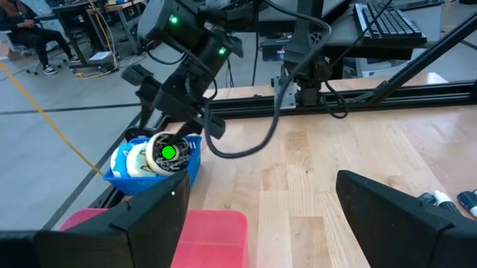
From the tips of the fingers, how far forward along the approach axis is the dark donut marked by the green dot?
29.6 centimeters or so.
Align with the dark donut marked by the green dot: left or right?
I'm going with left.
